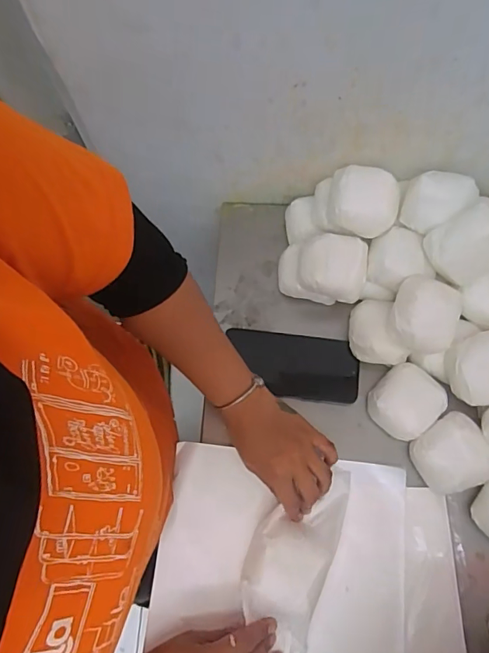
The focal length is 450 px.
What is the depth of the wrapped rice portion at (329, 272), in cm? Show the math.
Endpoints: (335, 234), (335, 300)
True span: about 8.1 cm
Apparent span = 300 - 234 = 66 px
Depth = focal length * true span / apparent span = 450 * 8.1 / 66 = 55.2 cm
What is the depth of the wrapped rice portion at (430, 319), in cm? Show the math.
Endpoints: (422, 275), (423, 354)
True span: about 9.0 cm
Apparent span = sqrt((423 - 422)^2 + (354 - 275)^2) = 79 px
Depth = focal length * true span / apparent span = 450 * 9.0 / 79 = 51.3 cm
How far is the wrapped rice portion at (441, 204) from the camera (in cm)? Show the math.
Endpoints: (399, 222), (469, 177)
True span: about 9.6 cm
Apparent span = sqrt((469 - 399)^2 + (222 - 177)^2) = 83 px
Depth = focal length * true span / apparent span = 450 * 9.6 / 83 = 52.0 cm
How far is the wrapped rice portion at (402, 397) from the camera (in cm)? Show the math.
Endpoints: (430, 376), (381, 429)
True span: about 8.6 cm
Apparent span = sqrt((430 - 381)^2 + (429 - 376)^2) = 72 px
Depth = focal length * true span / apparent span = 450 * 8.6 / 72 = 53.8 cm
